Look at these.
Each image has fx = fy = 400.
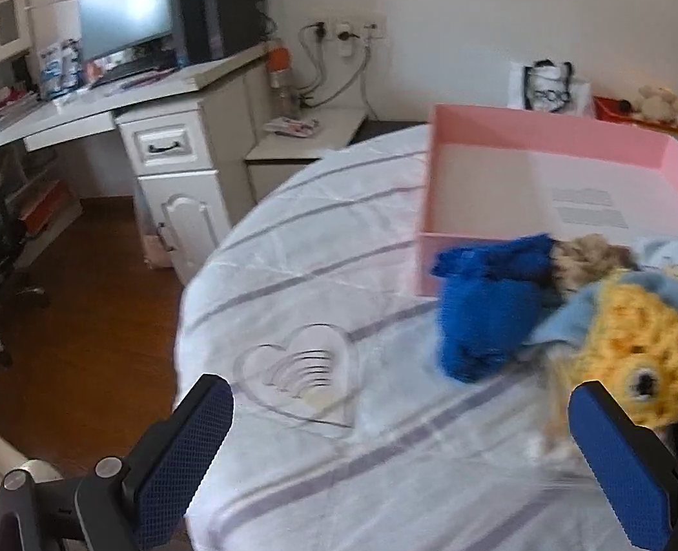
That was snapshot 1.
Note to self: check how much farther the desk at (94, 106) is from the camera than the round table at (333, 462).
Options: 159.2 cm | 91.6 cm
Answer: 91.6 cm
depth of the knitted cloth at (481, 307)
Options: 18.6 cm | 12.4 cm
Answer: 18.6 cm
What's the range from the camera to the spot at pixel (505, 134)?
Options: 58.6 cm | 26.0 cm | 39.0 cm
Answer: 39.0 cm
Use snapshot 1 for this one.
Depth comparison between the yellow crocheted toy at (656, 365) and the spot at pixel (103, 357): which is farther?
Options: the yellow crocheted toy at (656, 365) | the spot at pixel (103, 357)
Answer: the spot at pixel (103, 357)
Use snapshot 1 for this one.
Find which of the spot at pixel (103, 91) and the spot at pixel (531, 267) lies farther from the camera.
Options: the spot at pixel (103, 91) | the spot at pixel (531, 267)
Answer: the spot at pixel (103, 91)
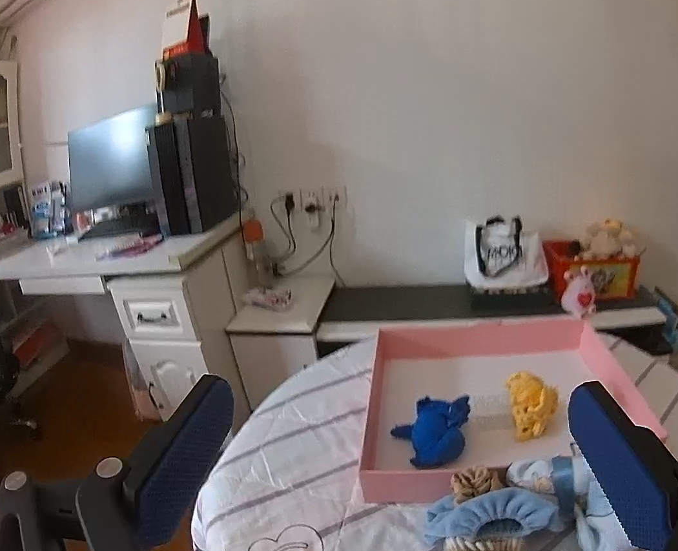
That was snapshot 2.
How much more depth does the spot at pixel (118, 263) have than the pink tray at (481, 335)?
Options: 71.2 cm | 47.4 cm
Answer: 71.2 cm
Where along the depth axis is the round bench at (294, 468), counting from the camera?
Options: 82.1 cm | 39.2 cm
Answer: 39.2 cm
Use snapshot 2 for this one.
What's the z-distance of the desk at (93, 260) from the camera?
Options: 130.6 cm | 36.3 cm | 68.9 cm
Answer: 130.6 cm
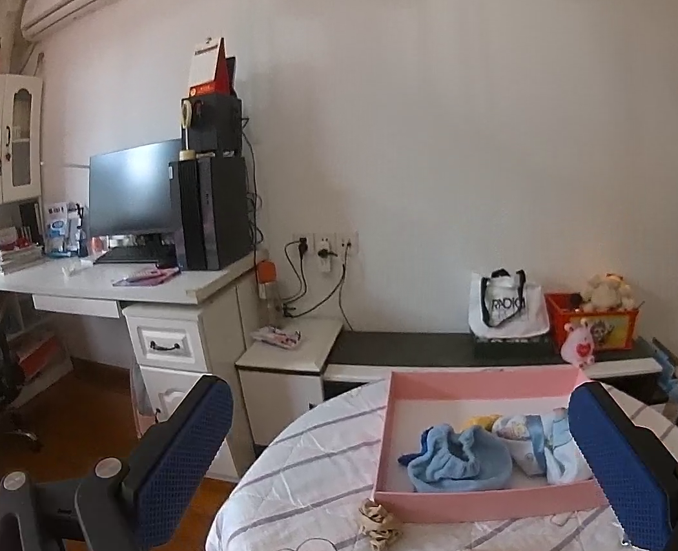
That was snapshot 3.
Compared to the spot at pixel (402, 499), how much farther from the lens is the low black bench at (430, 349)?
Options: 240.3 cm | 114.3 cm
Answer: 114.3 cm
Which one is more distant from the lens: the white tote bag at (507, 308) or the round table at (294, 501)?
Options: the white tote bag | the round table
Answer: the white tote bag
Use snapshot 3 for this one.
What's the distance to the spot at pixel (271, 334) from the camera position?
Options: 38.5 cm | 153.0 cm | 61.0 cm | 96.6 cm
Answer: 153.0 cm
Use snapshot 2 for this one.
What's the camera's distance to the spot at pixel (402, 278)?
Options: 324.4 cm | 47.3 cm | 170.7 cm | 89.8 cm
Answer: 170.7 cm
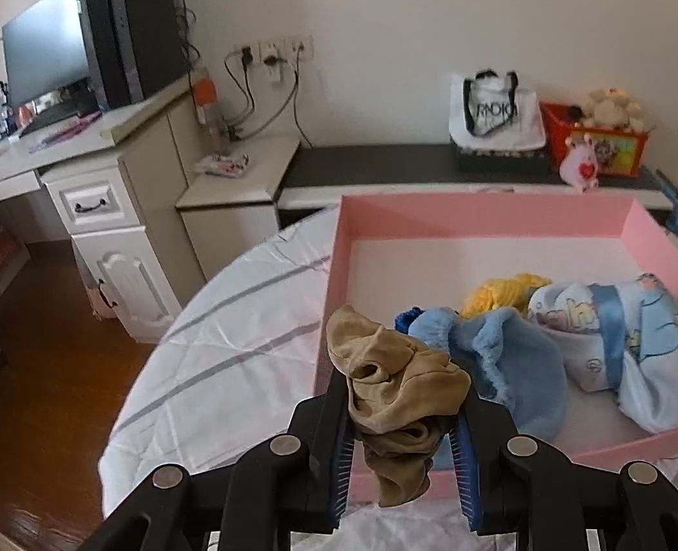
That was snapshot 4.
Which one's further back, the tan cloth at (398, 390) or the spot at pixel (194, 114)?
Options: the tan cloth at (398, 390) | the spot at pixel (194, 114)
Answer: the spot at pixel (194, 114)
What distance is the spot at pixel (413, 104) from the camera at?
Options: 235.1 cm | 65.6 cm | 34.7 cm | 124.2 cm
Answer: 124.2 cm
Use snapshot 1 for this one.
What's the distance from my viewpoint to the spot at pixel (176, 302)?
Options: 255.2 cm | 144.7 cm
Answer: 144.7 cm
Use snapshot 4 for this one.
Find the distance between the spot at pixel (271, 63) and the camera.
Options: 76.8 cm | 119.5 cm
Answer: 119.5 cm
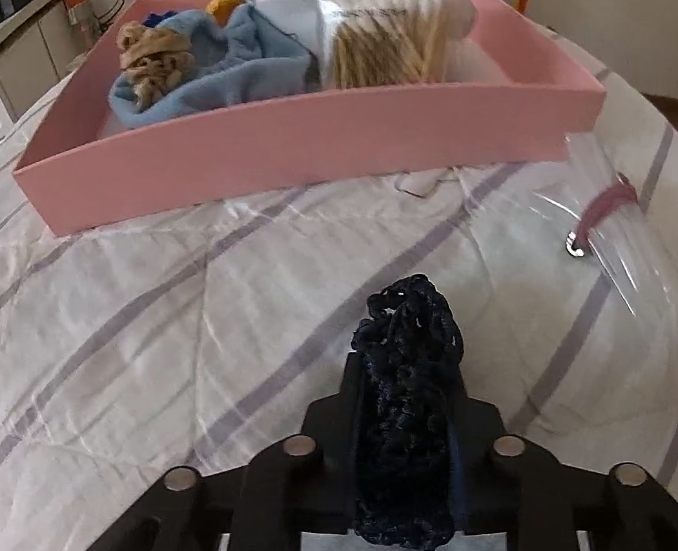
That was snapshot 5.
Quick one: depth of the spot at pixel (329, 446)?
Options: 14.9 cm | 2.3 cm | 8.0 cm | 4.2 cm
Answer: 8.0 cm
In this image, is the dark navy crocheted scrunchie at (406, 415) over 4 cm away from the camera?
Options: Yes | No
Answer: Yes
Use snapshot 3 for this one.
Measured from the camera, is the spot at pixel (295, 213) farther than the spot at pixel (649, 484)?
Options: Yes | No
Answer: Yes
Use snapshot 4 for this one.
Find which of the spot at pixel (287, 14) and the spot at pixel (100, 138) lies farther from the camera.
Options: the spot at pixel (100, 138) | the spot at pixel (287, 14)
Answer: the spot at pixel (287, 14)
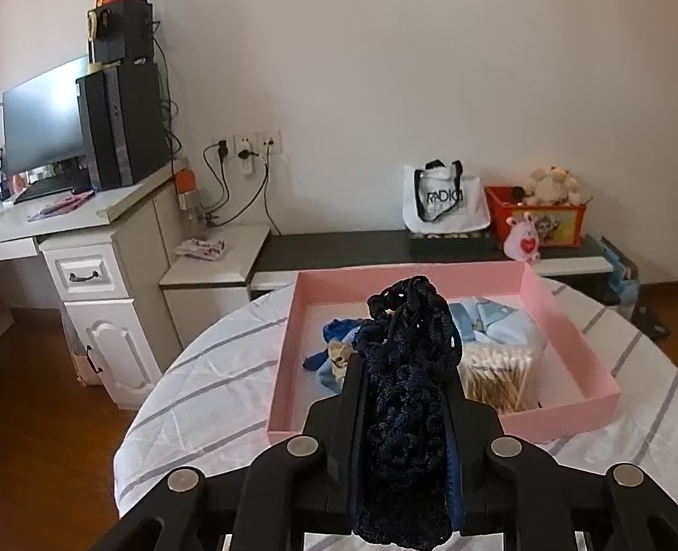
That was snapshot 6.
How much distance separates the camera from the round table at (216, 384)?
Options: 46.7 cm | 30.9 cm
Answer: 46.7 cm
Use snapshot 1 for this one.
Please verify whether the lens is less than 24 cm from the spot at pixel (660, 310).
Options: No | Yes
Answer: Yes
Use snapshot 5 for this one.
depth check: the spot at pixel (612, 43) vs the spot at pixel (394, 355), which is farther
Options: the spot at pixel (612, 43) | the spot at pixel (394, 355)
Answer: the spot at pixel (612, 43)
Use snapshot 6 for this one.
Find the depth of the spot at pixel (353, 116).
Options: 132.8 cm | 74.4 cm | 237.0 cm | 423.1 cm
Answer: 132.8 cm
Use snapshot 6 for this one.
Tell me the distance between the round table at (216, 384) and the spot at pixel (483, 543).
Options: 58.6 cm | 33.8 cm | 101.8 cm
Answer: 33.8 cm
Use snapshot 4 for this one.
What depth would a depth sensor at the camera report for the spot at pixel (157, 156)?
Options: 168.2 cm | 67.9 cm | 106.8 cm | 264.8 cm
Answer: 106.8 cm
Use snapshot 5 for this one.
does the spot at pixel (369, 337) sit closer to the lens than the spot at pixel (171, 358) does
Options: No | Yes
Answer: Yes
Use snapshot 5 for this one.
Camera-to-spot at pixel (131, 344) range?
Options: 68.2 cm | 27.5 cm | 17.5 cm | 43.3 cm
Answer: 17.5 cm
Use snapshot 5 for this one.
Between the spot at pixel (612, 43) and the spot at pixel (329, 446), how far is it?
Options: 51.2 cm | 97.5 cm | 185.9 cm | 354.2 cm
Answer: 185.9 cm
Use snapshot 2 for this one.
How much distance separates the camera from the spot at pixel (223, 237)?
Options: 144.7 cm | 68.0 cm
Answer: 144.7 cm
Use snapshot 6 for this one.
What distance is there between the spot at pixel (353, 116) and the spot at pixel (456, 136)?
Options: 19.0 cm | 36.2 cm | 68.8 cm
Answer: 36.2 cm
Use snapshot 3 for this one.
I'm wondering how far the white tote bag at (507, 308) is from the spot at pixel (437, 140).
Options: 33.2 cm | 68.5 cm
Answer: 68.5 cm
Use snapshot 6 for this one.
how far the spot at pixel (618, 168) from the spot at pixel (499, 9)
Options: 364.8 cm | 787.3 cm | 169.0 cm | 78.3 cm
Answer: 78.3 cm
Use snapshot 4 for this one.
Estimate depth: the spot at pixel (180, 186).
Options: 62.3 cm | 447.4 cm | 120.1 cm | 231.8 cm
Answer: 120.1 cm
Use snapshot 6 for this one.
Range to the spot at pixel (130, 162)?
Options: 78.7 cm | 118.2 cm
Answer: 118.2 cm
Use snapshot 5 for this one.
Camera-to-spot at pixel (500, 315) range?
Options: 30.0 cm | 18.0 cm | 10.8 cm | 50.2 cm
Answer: 18.0 cm
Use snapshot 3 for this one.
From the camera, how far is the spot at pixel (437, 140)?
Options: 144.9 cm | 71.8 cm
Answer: 144.9 cm
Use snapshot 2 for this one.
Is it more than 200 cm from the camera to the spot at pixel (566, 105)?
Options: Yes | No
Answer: No
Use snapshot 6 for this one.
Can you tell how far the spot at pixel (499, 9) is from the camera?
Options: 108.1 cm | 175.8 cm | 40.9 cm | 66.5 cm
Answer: 108.1 cm
